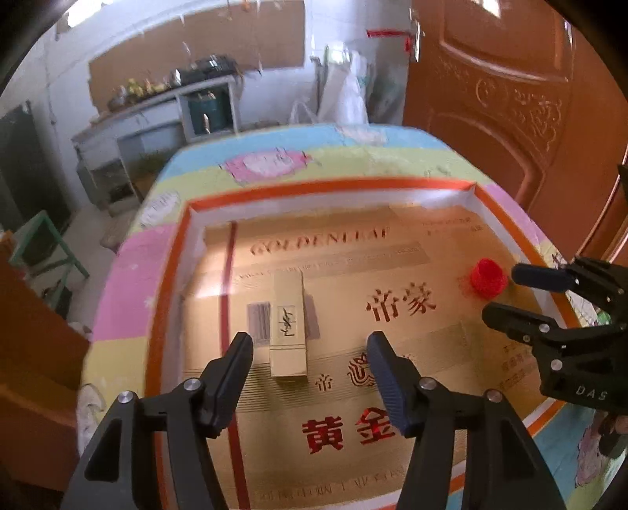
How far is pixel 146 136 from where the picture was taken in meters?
1.245

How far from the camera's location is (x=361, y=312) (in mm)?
146

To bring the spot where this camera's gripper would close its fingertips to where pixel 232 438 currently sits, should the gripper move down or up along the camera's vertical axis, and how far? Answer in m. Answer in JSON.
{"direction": "down", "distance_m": 0.052}

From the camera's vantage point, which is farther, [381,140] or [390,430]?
[381,140]

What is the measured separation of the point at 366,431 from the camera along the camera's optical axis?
0.105 m

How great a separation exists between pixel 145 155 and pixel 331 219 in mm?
1911

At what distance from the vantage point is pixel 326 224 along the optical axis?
203mm

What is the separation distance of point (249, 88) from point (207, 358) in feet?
6.229

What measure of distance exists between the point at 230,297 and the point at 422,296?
5.11 inches

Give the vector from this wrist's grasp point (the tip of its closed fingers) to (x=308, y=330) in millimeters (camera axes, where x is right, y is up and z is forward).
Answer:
(-2, 2, 9)

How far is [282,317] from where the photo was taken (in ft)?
0.407

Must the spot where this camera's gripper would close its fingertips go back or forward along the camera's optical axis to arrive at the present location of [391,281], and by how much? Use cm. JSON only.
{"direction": "forward", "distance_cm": 3.0}

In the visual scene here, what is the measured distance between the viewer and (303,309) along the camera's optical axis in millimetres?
127

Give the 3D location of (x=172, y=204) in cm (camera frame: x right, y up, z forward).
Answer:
(-16.5, 8.3, 24.3)

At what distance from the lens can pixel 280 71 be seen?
4.306 ft

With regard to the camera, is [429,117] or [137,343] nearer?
[137,343]

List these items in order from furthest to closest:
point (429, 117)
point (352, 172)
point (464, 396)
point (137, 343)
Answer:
point (429, 117) > point (352, 172) > point (137, 343) > point (464, 396)

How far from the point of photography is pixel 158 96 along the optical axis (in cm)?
88.1

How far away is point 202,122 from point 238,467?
167.3 centimetres

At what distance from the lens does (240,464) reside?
93mm

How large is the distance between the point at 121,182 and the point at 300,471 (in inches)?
77.99

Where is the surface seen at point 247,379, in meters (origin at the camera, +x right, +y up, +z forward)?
(-0.036, -0.059, 0.122)

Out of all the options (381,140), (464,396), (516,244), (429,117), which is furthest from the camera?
(429,117)

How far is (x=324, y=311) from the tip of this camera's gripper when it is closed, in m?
0.023

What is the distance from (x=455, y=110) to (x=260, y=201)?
755mm

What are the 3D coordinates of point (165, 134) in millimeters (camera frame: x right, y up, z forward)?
(-1060, 1007, 1283)

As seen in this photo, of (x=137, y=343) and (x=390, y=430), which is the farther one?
(x=137, y=343)
